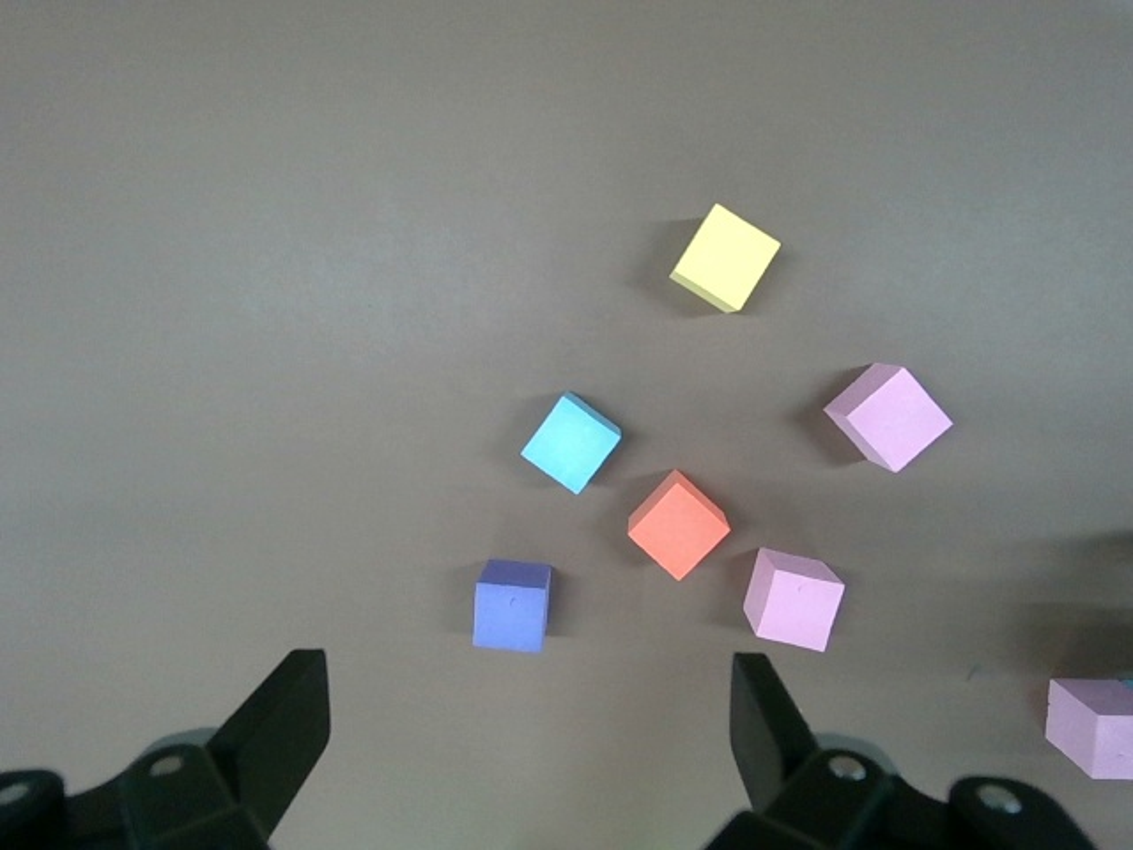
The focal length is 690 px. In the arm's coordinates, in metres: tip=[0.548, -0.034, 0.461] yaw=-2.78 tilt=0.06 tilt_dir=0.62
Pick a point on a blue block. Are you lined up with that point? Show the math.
Blue block: pixel (576, 438)
Going straight down, the gripper lands at: (589, 456)
Gap right in the image ≈ -0.010 m
Gap up in the image ≈ 0.016 m
Image right, in the arm's axes = (cos(yaw), sin(yaw)) = (cos(-2.78), sin(-2.78)) = (-0.935, -0.354)
Image up, in the arm's axes = (-sin(yaw), cos(yaw)) = (0.354, -0.935)
Move = gap right * image right + gap up * image up = -0.010 * (-0.935, -0.354) + 0.016 * (0.354, -0.935) = (0.015, -0.011) m
Goal = tip + move = (0.548, -0.034) + (0.015, -0.011) = (0.563, -0.045) m
Length of the move = sqrt(0.015^2 + (-0.011)^2) = 0.019 m
Lined up (within 0.02 m)? 0.019 < 0.02, so yes
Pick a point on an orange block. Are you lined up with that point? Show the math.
Orange block: pixel (678, 526)
Going straight down, the gripper lands at: (589, 456)
Gap right in the image ≈ 0.074 m
Gap up in the image ≈ -0.060 m
Image right, in the arm's axes = (cos(yaw), sin(yaw)) = (cos(-2.78), sin(-2.78)) = (-0.935, -0.354)
Image up, in the arm's axes = (-sin(yaw), cos(yaw)) = (0.354, -0.935)
Move = gap right * image right + gap up * image up = 0.074 * (-0.935, -0.354) + (-0.060) * (0.354, -0.935) = (-0.090, 0.030) m
Goal = tip + move = (0.548, -0.034) + (-0.090, 0.030) = (0.458, -0.004) m
Length of the move = sqrt((-0.090)^2 + 0.030^2) = 0.095 m
Lined up (within 0.02 m)? 0.095 >= 0.02, so no
